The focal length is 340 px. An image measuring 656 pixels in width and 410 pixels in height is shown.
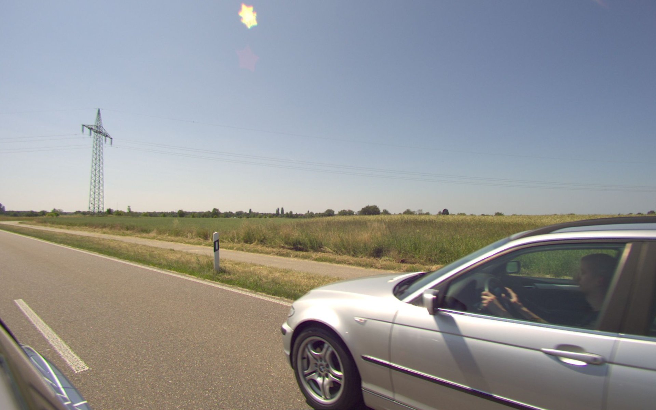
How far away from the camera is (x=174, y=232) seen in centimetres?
2392

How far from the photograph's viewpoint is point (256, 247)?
1667 centimetres

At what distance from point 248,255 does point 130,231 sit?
68.7 ft

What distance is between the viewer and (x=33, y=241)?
18773mm

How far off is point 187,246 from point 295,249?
740 cm

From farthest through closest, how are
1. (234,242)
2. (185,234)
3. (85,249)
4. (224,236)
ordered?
(185,234)
(224,236)
(234,242)
(85,249)

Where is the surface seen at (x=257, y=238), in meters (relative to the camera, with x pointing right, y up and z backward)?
(-3.31, -1.73, -17.24)

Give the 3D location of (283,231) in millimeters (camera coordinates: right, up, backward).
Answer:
(-2150, -1480, -18681)

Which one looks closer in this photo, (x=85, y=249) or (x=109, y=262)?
(x=109, y=262)

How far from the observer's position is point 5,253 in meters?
12.9

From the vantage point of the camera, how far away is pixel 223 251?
16098mm

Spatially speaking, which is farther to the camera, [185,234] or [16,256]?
[185,234]

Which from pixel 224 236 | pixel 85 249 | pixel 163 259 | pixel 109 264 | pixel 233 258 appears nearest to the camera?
pixel 109 264

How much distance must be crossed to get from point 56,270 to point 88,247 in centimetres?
608

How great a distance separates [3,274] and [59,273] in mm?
1356

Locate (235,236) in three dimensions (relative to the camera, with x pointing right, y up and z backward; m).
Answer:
(-4.94, -1.78, -19.19)

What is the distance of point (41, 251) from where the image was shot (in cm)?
1350

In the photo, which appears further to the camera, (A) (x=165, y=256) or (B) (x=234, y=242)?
(B) (x=234, y=242)

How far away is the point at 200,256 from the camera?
521 inches

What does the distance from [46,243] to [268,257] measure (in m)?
12.5

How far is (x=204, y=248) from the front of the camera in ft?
58.2

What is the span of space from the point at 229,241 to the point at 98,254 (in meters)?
7.47

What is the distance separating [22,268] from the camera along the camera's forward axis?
30.4 feet
